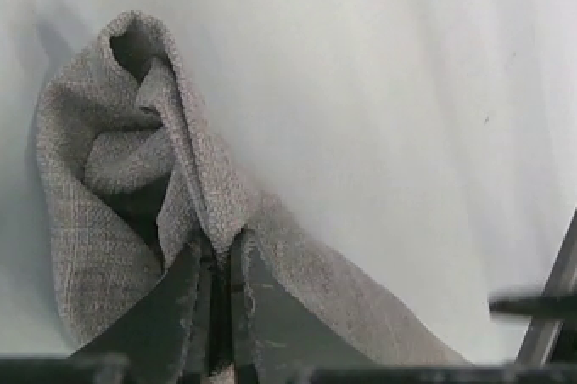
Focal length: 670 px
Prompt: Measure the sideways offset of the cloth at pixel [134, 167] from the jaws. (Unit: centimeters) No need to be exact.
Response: Left 2 centimeters

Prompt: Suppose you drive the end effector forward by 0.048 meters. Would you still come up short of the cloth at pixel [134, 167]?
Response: No

